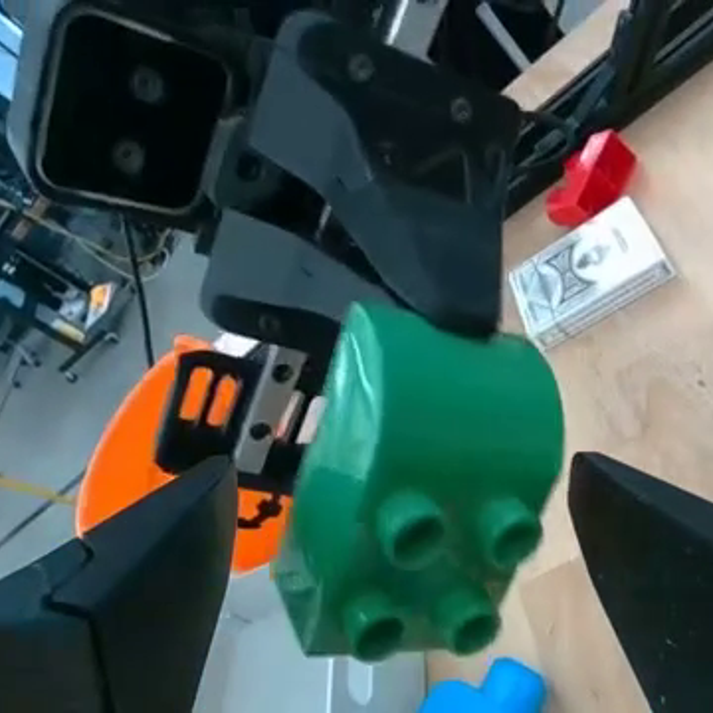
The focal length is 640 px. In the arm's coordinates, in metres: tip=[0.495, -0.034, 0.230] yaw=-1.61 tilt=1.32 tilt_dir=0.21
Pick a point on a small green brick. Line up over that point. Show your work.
Small green brick: pixel (432, 464)
Spot straight below the gripper: (397, 475)
Gap right in the image ≈ 0.013 m
Gap up in the image ≈ -0.012 m
Image right, in the arm's axes = (cos(yaw), sin(yaw)) = (cos(-1.61), sin(-1.61)) = (-0.039, -0.999)
Image up, in the arm's axes = (-sin(yaw), cos(yaw)) = (0.999, -0.039)
Move = gap right * image right + gap up * image up = 0.013 * (-0.039, -0.999) + (-0.012) * (0.999, -0.039) = (-0.012, -0.013) m
New position = tip + move = (0.495, -0.034) + (-0.012, -0.013) = (0.483, -0.047) m
Length of the move = sqrt((-0.012)^2 + (-0.013)^2) = 0.018 m
Lined up already (within 0.02 m)? 0.018 < 0.02, so yes
